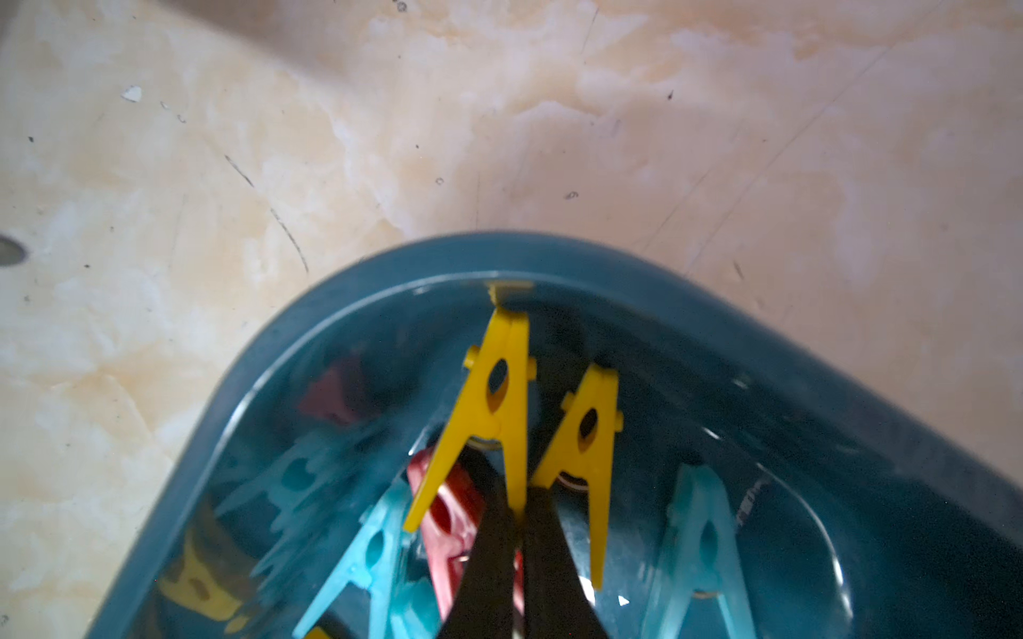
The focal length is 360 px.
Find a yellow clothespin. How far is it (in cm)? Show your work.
Pixel: (581, 456)
Opposite edges: (536, 468), (610, 478)
Span in pixels = √((610 - 536)² + (478 - 468)²) = 75 px
Real span ≈ 1.9 cm
Distance from the camera = focal length · real span / span in pixels = 360 · 1.9 / 75 = 9.1 cm
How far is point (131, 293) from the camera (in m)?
0.130
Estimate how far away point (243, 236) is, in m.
0.123
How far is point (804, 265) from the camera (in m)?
0.101
